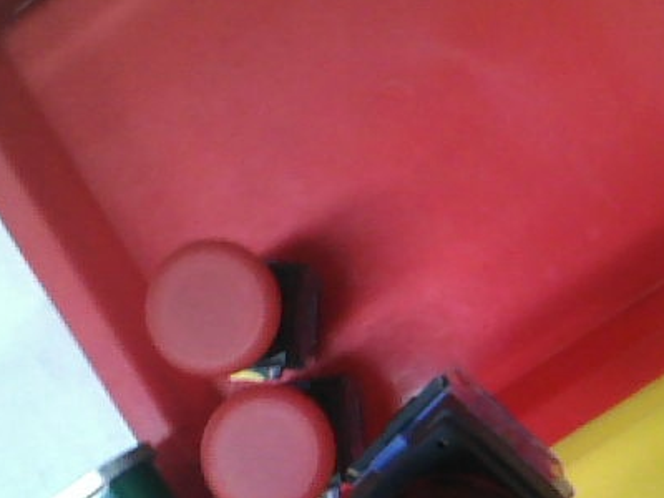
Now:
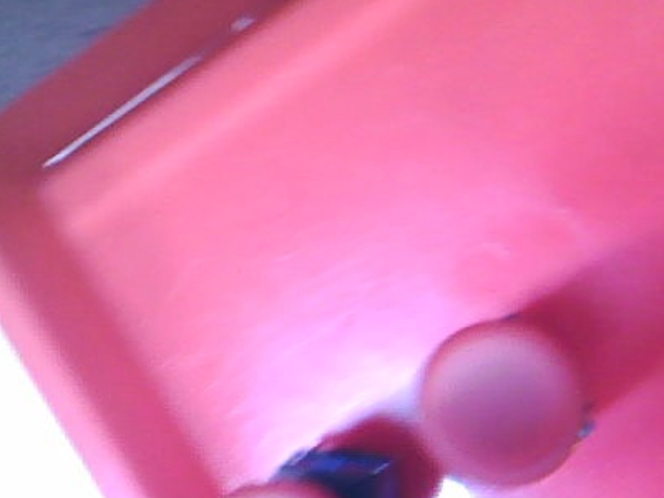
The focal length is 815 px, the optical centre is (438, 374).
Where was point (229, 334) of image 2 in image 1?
[174, 166]
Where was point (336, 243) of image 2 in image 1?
[267, 84]
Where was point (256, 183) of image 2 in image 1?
[196, 32]
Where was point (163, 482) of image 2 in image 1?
[117, 281]
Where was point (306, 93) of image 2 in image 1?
out of view
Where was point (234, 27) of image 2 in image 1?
out of view
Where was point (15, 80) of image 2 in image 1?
out of view
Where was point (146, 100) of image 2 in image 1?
out of view
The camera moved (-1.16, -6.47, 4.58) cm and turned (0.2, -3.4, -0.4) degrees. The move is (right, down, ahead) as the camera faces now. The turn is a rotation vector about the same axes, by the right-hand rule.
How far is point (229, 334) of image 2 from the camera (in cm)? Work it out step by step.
Match in image 1: (174, 166)
Lens distortion: small
With the camera's turn undone = (174, 166) rotated by (-0.2, 3.4, 0.4) degrees = (228, 171)
Shift in y = 171 - 334 = -163 px
Pixels from centre = 171 - 374 = -203 px
Depth = (focal length * move down - pixels from centre * move ahead) / shift = (815 * (-6.47) - (-203) * 4.58) / (-163) = (-5273.05 - (-929.74)) / (-163) = -4343.31 / (-163) = 26.6 cm
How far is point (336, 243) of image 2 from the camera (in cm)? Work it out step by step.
Match in image 1: (267, 84)
Lens distortion: small
With the camera's turn undone = (267, 84) rotated by (-0.2, 3.4, 0.4) degrees = (319, 89)
Shift in y = 89 - 243 = -154 px
Pixels from centre = 89 - 374 = -285 px
Depth = (focal length * move down - pixels from centre * move ahead) / shift = (815 * (-6.47) - (-285) * 4.58) / (-154) = (-5273.05 - (-1305.3)) / (-154) = -3967.75 / (-154) = 25.8 cm
